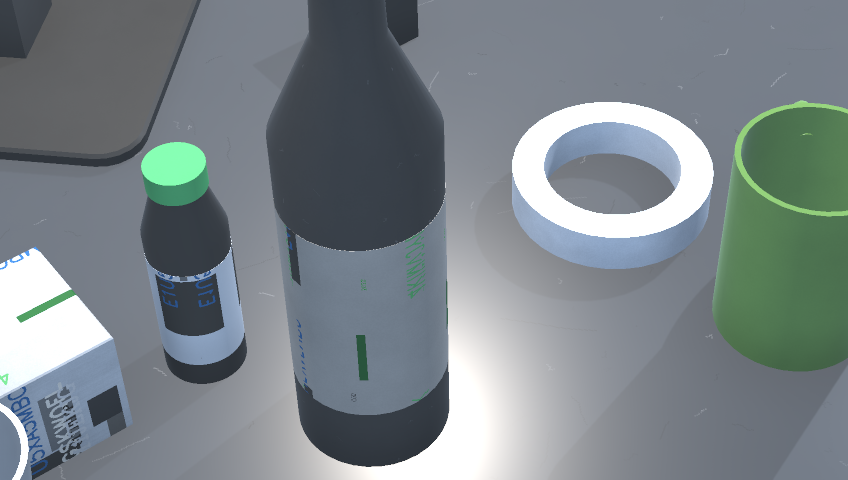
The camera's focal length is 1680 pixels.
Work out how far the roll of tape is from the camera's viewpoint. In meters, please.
0.898
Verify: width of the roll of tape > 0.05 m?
Yes
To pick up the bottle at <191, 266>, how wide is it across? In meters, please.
0.041
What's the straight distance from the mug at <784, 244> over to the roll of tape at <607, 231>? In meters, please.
0.123
